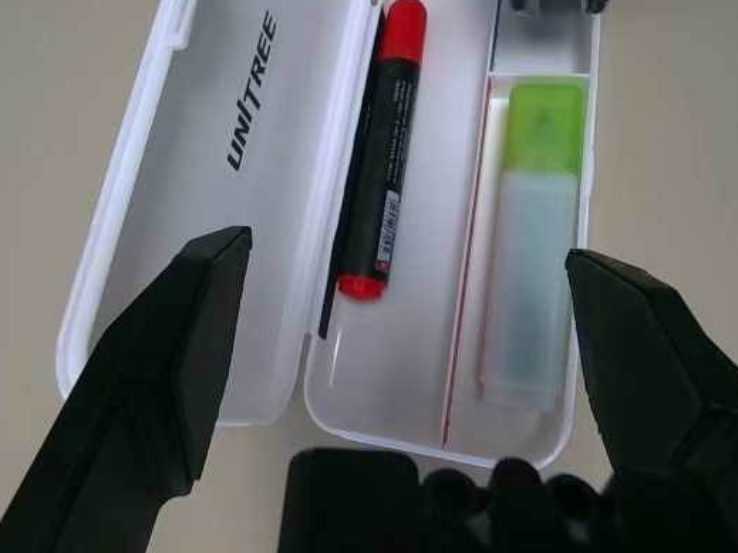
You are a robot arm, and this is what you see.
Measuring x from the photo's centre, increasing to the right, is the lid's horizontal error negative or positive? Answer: negative
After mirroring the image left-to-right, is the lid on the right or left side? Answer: right
